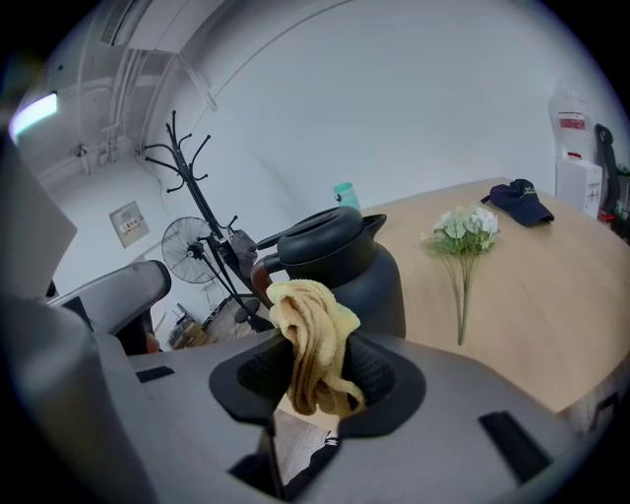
Looking at the spot at pixel (336, 342) and the spot at pixel (381, 164), what sits nearer the lens is the spot at pixel (336, 342).
The 3D distance between the spot at pixel (381, 164) and the spot at pixel (206, 306) comes to 3.064 m.
Checking the spot at pixel (350, 224) against the spot at pixel (416, 147), the one with less depth is the spot at pixel (350, 224).
The picture puts the spot at pixel (389, 254) at a depth of 0.152 m.
The estimated depth of the spot at pixel (206, 306) from the camera is 2.160 m.
The spot at pixel (412, 157) sits 0.703 m from the camera.
